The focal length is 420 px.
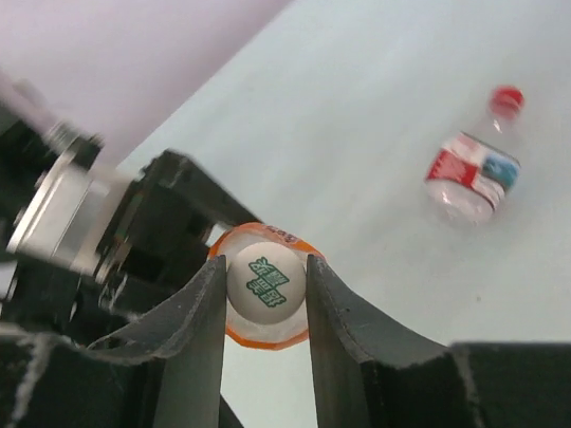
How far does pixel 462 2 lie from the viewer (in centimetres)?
59.1

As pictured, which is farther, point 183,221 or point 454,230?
point 454,230

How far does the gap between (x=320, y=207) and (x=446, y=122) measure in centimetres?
18.1

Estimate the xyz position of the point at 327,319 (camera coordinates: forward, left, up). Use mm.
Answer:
(97, -10, -25)

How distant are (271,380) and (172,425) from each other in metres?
0.38

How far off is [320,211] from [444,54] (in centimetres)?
27.4

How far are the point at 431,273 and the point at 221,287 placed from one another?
336 millimetres

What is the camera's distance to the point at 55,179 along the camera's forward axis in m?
0.18

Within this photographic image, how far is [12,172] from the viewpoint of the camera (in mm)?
236

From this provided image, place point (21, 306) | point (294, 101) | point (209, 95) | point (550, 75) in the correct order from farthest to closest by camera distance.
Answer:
point (209, 95), point (294, 101), point (550, 75), point (21, 306)

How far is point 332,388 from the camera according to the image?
90 mm

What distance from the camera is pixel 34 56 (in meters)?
0.61

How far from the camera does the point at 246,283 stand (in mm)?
141

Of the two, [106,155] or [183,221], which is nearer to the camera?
[183,221]

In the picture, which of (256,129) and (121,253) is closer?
(121,253)

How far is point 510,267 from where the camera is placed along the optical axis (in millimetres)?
390

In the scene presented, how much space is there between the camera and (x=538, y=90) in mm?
474

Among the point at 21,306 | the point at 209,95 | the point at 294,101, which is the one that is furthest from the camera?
the point at 209,95

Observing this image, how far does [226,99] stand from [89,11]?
0.25 meters

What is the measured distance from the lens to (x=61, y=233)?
0.19 m

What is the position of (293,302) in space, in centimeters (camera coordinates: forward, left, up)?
(14.4, -0.3, -3.1)

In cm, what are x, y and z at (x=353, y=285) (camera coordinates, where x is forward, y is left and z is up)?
(44.1, -7.2, -7.6)

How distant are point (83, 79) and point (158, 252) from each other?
0.55 meters
